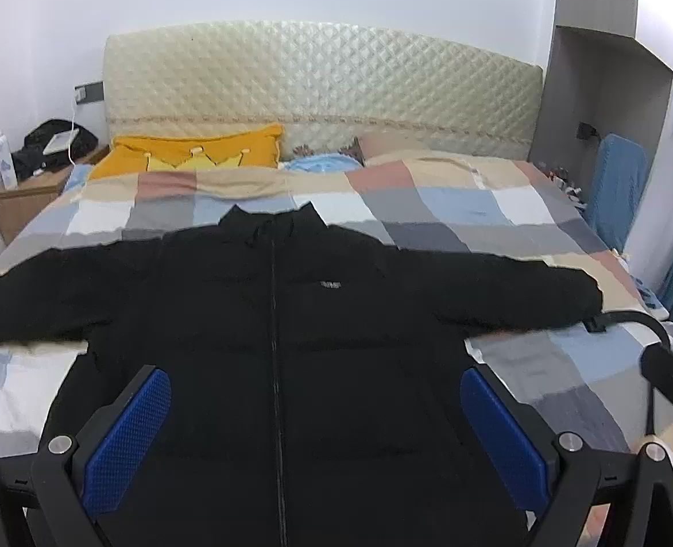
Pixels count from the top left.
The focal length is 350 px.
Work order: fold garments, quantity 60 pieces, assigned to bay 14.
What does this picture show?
A black zip-up jacket is spread out on a bed with a checked cover, with gripper jaws with blue pads reaching in at the lower left and right.
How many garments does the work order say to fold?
60 pieces
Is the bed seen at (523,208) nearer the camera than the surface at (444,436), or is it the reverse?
The surface at (444,436)
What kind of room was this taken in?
A bedroom
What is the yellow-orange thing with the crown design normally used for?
It is a pillow, used for resting your head on.
